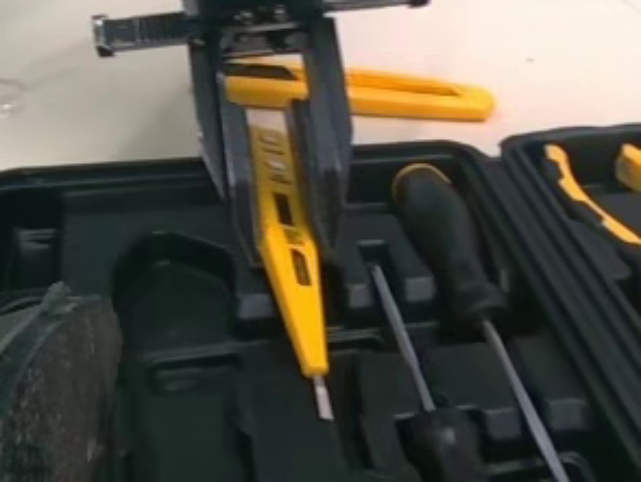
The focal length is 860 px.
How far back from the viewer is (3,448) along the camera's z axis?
0.227 feet

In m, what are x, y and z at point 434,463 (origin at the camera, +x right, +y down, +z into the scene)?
(0.031, 0.059, 0.228)

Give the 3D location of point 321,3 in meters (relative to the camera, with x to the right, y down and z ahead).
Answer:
(0.001, -0.072, 0.258)

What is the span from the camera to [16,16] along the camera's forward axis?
19.53 inches

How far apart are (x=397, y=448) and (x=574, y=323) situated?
6.9 cm

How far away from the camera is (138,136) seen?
1.292 ft

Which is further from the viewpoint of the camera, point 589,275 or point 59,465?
point 589,275

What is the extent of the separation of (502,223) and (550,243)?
1.9 cm

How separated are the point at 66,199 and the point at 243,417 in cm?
12.0

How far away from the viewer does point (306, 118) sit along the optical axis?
10.81 inches

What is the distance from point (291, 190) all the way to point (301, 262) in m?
0.03

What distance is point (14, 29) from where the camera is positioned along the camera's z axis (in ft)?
1.58

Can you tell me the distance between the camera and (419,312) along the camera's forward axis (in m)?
0.28

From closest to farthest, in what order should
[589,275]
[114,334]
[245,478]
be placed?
[114,334] → [245,478] → [589,275]

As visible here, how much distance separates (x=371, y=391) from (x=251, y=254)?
0.206ft

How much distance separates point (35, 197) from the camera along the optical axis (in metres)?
0.32

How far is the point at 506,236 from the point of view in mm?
297

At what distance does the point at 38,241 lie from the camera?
31.6 cm

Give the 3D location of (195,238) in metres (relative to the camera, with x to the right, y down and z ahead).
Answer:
(-0.043, -0.001, 0.301)

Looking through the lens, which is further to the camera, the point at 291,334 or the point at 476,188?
the point at 476,188

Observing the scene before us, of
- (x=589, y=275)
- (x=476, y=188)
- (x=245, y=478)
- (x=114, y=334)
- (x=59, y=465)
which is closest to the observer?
(x=59, y=465)

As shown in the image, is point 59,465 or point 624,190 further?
point 624,190

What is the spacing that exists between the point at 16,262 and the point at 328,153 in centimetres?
11.9
